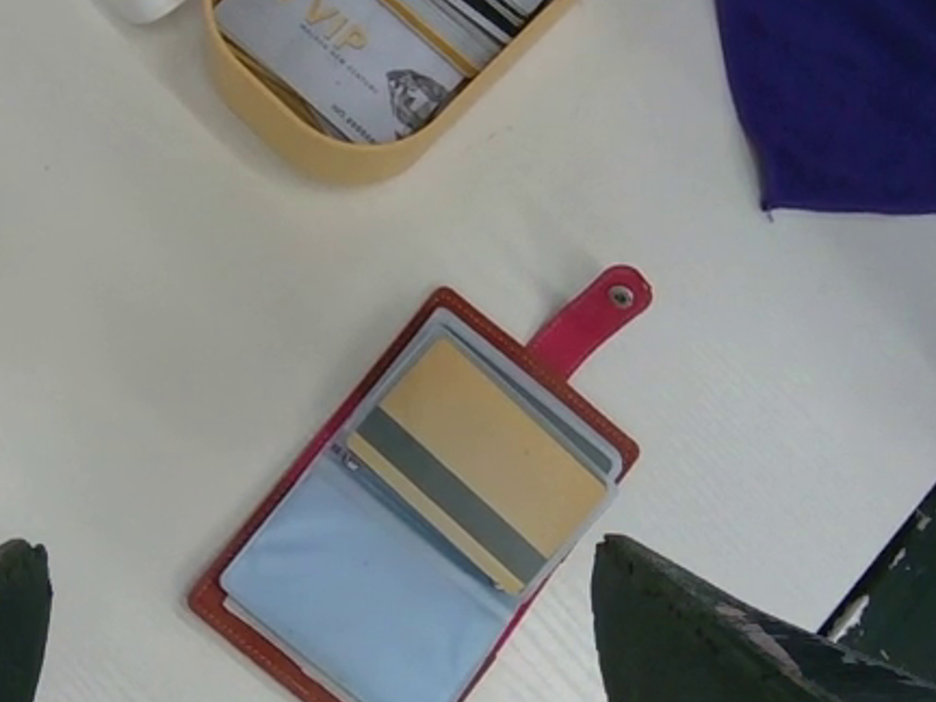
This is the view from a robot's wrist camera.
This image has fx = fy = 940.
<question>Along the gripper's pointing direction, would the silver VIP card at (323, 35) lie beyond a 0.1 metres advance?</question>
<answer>Yes</answer>
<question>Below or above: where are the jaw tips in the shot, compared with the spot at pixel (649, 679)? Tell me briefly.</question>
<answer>The jaw tips appear above the spot at pixel (649, 679) in the shot.</answer>
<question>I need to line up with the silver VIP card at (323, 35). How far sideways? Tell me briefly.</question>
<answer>Maybe 0.002 metres to the right.</answer>
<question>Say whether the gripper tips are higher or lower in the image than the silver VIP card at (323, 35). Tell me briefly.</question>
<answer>In the image, the gripper tips appear lower than the silver VIP card at (323, 35).</answer>
